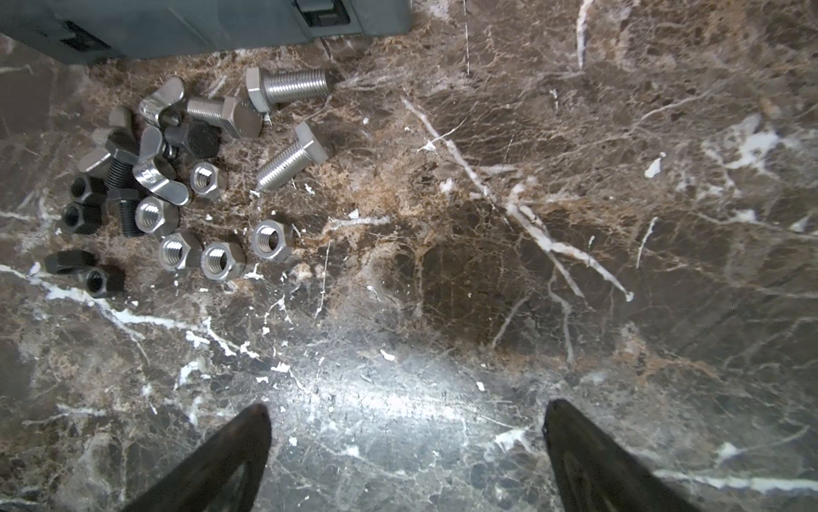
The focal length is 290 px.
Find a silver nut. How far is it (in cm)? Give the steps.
Pixel: (223, 257)
Endpoints: (200, 261), (245, 261)
Apparent size = 245 − 200 = 45 px
Real size ≈ 2.9 cm
Distance = focal length × real size ÷ apparent size = 290 × 2.9 ÷ 45 = 18.7 cm
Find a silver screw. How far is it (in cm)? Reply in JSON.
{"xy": [311, 148], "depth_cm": 17.2}
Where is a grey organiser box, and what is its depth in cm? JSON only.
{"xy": [78, 30], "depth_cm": 19.5}
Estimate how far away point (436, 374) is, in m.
0.173
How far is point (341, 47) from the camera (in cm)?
19.7
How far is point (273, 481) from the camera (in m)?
0.188
